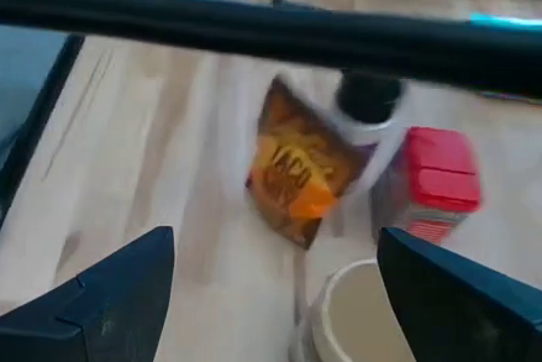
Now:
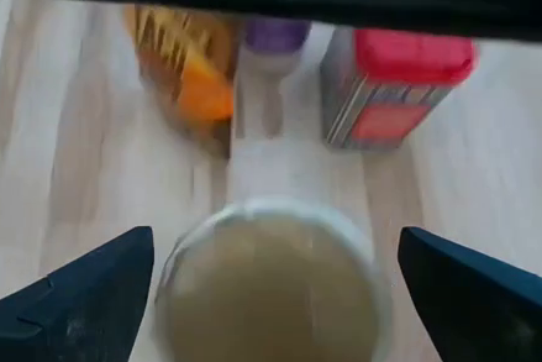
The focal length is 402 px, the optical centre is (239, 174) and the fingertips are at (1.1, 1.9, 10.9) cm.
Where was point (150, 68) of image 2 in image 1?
[272, 181]
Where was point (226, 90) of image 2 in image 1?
[330, 203]
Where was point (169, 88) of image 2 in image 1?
[285, 197]
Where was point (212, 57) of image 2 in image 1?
[330, 181]
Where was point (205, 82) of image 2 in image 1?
[317, 194]
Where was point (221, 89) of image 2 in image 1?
[327, 201]
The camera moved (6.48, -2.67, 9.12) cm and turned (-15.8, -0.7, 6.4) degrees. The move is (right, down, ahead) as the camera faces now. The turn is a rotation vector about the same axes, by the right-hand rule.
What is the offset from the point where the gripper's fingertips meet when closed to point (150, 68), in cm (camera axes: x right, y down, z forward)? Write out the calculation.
Same point in image 1: (272, 181)
Lens distortion: small
With the camera's turn undone = (272, 181) rotated by (15.8, 0.7, -6.4) degrees = (272, 64)
Parallax in x = 272 − 150 = 122 px
Pixels from centre = 272 − 239 = 33 px
Depth = (focal length × move right − pixels from centre × move ahead) ÷ parallax = (402 × 6.48 − 33 × 9.12) ÷ 122 = (2604.96 − 300.96) ÷ 122 = 2304 ÷ 122 = 18.9 cm
Right of the camera = (x − centre x) × depth ÷ focal length = (150 − 239) × 18.9 ÷ 402 = -4.2 cm
Down from the camera = (y − centre y) × depth ÷ focal length = (68 − 174) × 18.9 ÷ 402 = -5.0 cm
From the fingertips = (right, down, depth) − fingertips = (-4.2, -5.0, 18.9) − (1.1, 1.9, 10.9) = (-5.3, -6.9, 8.0) cm
Between the fingers? no
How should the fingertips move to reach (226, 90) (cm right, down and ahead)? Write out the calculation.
Same point in image 1: (330, 203)
Lens distortion: small
With the camera's turn undone = (330, 203) rotated by (15.8, 0.7, -6.4) degrees = (334, 80)
Parallax in x = 334 − 226 = 108 px
Pixels from centre = 334 − 239 = 95 px
Depth = (focal length × move right − pixels from centre × move ahead) ÷ parallax = (402 × 6.48 − 95 × 9.12) ÷ 108 = (2604.96 − 866.4) ÷ 108 = 1738.56 ÷ 108 = 16.1 cm
Right of the camera = (x − centre x) × depth ÷ focal length = (226 − 239) × 16.1 ÷ 402 = -0.5 cm
Down from the camera = (y − centre y) × depth ÷ focal length = (90 − 174) × 16.1 ÷ 402 = -3.4 cm
From the fingertips = (right, down, depth) − fingertips = (-0.5, -3.4, 16.1) − (1.1, 1.9, 10.9) = (-1.6, -5.3, 5.2) cm
Between the fingers? no
